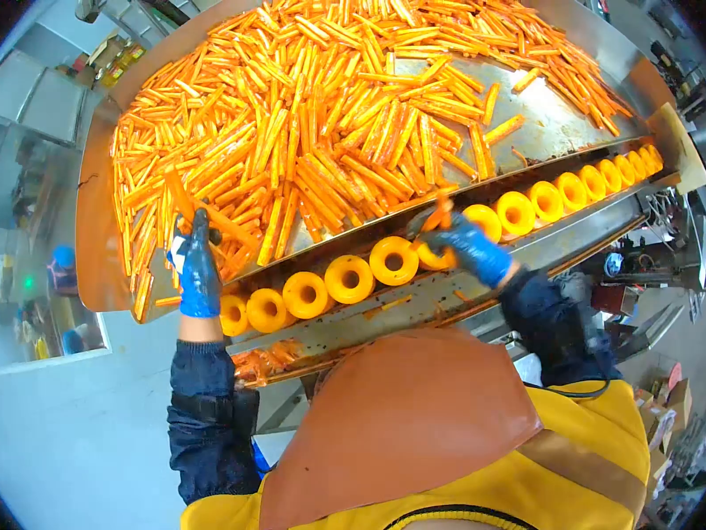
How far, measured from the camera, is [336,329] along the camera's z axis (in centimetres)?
67.1

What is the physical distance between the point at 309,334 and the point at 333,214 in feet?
1.168

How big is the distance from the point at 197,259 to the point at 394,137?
1.160 ft

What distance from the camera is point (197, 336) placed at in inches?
11.73

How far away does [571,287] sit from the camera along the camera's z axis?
1.079m

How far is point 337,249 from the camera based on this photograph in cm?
64.3

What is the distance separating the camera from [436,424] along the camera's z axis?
191 mm

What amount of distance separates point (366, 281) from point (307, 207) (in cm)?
16.5

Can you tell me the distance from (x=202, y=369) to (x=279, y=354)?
0.388 meters

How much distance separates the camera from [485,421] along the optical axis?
0.178 metres

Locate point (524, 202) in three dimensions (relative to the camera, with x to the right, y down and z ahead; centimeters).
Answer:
(33.2, -12.3, 44.2)

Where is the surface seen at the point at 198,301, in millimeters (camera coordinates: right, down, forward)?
(-193, 45, 299)

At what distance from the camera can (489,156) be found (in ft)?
1.362

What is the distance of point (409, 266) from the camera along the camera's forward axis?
478 millimetres

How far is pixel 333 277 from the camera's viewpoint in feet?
1.601

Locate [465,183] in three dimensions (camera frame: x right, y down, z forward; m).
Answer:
(0.195, -0.142, 0.430)

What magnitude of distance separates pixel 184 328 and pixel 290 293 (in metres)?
0.227
